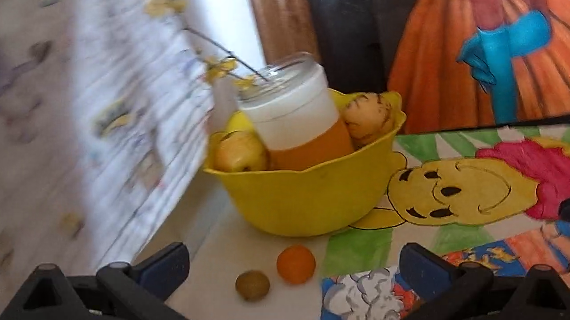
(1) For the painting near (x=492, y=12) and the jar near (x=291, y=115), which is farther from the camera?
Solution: The painting, I'd say.
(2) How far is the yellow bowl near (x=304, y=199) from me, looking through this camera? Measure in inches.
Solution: About 10.7 inches.
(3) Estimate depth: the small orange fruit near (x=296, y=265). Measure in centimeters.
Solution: It's about 26.9 centimeters away.
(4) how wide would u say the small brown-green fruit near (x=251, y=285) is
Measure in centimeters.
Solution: Roughly 2.8 centimeters.
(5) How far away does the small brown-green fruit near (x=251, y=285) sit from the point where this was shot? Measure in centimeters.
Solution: Estimated at 26.1 centimeters.
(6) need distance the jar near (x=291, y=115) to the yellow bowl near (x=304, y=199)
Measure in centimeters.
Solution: About 7.3 centimeters.
